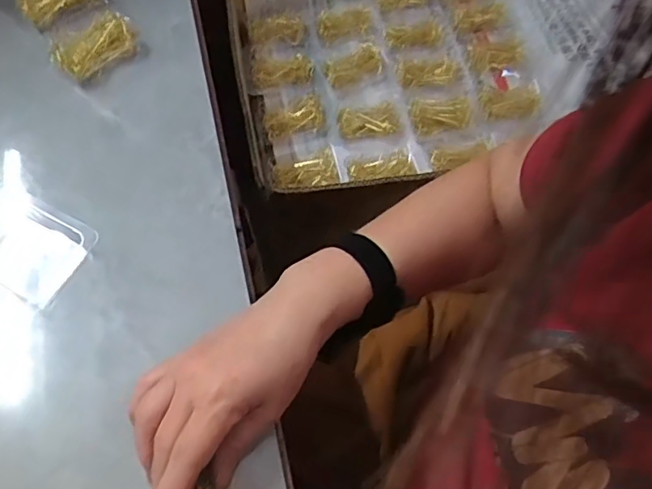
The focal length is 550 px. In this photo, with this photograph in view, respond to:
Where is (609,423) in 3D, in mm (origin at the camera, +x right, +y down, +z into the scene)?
(133, 84, 257)

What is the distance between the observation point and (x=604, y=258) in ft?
0.860

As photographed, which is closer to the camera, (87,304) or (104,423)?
(104,423)

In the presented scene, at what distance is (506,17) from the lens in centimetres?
71.3

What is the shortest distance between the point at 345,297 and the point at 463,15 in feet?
1.663

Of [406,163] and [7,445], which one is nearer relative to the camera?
[7,445]

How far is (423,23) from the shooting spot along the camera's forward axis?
71.6cm

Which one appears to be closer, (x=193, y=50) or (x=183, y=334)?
(x=183, y=334)

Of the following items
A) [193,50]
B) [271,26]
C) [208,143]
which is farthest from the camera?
[271,26]

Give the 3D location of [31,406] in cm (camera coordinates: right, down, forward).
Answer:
(-19.6, 10.7, 36.3)

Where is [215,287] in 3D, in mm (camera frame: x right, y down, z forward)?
(-82, 32, 406)

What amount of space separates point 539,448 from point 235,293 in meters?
0.225

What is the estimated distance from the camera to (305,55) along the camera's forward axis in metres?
0.688

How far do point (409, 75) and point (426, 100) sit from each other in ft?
0.141

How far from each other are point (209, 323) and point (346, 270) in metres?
0.109

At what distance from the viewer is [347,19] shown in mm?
713

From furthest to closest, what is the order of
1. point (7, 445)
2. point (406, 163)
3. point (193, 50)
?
point (406, 163), point (193, 50), point (7, 445)

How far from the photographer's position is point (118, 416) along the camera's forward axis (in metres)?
0.363

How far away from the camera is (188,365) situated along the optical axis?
1.104ft

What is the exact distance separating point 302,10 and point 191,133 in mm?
367

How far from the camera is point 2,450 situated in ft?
1.151

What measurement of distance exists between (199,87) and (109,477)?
32.2cm

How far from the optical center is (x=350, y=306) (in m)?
0.365
